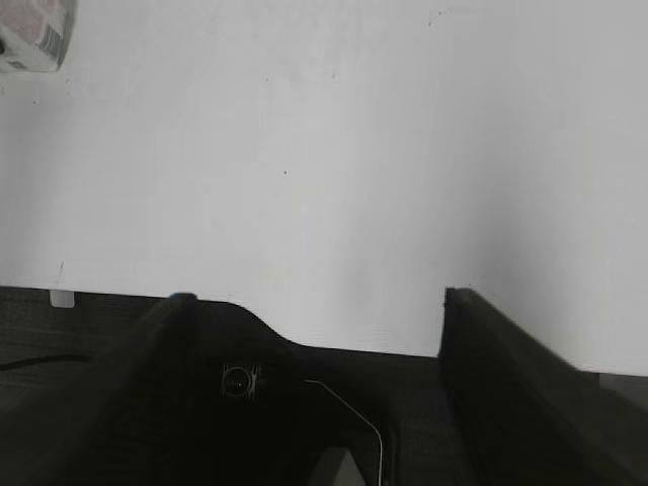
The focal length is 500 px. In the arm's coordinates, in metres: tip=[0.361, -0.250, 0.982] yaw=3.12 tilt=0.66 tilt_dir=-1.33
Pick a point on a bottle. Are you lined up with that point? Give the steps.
Bottle: pixel (36, 36)
Going straight down, the gripper lands at: (378, 329)
Gap right in the image ≈ -0.235 m
Gap up in the image ≈ 0.208 m
Image right, in the arm's axes = (cos(yaw), sin(yaw)) = (cos(3.12), sin(3.12)) = (-1.000, 0.022)
Image up, in the arm's axes = (-sin(yaw), cos(yaw)) = (-0.022, -1.000)
Move = gap right × image right + gap up × image up = -0.235 × (-1.000, 0.022) + 0.208 × (-0.022, -1.000) = (0.230, -0.213) m
Target = tip + move = (0.361, -0.250) + (0.230, -0.213) = (0.591, -0.463) m
Length of the move = √(0.230² + (-0.213)²) = 0.313 m
Lined up (within 0.02 m)? 0.313 ≥ 0.02, so no
